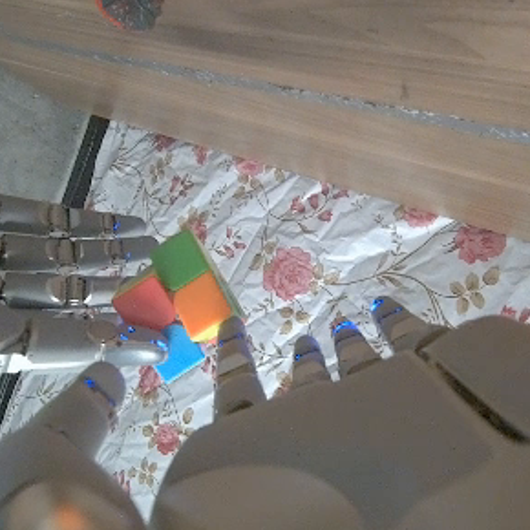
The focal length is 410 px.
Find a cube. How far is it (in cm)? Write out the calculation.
Position in the image: (143, 306)
Opposite edges: (129, 282), (160, 329)
Size in pixels = √((160 − 129)² + (329 − 282)²) = 56 px
Real size ≈ 2.7 cm
Depth = focal length × real size / size in pixels = 410 × 2.7 / 56 = 19.8 cm
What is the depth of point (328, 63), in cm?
29.3
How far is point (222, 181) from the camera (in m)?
0.70
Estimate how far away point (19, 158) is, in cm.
80.4
